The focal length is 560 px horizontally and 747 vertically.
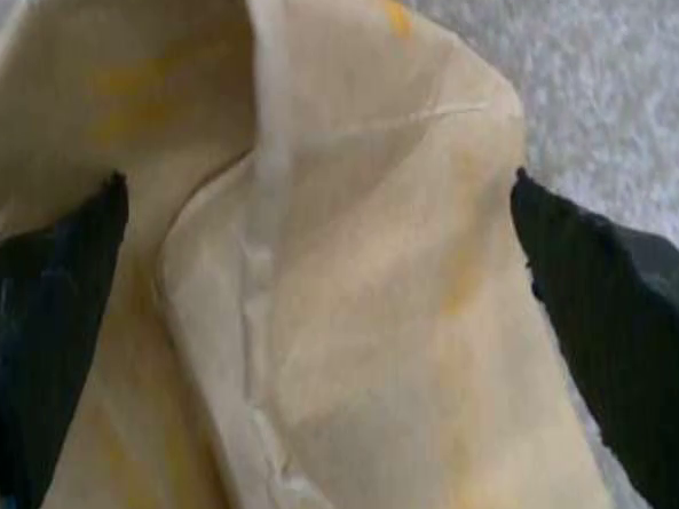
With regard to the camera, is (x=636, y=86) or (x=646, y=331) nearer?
(x=646, y=331)

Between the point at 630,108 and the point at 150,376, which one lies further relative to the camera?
the point at 630,108

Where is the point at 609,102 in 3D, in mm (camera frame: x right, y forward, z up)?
(95, 209, 41)

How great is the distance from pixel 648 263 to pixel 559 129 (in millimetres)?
104

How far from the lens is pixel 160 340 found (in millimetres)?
154

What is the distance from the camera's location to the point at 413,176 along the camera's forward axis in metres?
0.174

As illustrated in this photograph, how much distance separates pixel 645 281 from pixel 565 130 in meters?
0.110

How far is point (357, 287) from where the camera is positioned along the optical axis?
0.571 feet

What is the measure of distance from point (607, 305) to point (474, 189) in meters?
0.072

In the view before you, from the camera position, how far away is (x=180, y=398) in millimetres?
154

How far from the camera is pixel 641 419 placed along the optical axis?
0.103m

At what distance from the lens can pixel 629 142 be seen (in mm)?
214

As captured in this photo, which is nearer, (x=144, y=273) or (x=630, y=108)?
(x=144, y=273)

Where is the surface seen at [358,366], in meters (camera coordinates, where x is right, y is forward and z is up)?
(0.005, 0.176, -0.026)

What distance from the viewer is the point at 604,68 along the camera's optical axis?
0.207 metres

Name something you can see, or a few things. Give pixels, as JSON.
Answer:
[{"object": "brown paper bag", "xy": [276, 293]}]

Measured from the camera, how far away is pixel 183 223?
0.505 feet
